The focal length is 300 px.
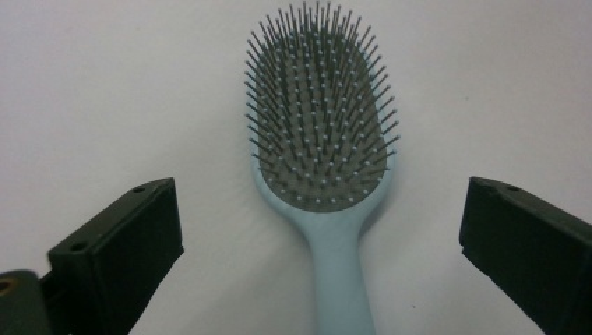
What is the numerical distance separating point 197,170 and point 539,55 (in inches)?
8.65

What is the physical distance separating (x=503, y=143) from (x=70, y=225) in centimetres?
24.3

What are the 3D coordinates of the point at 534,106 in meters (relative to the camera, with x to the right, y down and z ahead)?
(0.137, -0.035, 0.173)

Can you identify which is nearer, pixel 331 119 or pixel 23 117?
pixel 331 119

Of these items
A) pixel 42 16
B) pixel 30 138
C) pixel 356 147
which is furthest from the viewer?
pixel 42 16

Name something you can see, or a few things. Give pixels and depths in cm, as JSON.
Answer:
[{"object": "hairbrush", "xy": [320, 140], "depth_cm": 13.8}]

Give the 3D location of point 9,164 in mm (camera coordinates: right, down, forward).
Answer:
(-174, -2, 182)

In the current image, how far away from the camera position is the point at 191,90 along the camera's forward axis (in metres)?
0.194

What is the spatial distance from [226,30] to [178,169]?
0.349 ft

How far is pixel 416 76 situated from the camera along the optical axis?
0.187 m

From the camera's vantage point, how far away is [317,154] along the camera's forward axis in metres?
0.139

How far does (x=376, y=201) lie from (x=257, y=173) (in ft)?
0.188

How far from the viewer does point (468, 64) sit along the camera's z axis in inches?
7.38

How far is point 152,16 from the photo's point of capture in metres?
0.222

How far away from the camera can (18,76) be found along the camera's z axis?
209 millimetres

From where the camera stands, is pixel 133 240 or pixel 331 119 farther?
pixel 331 119

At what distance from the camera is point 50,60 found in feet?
0.695

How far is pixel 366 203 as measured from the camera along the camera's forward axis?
0.456 ft
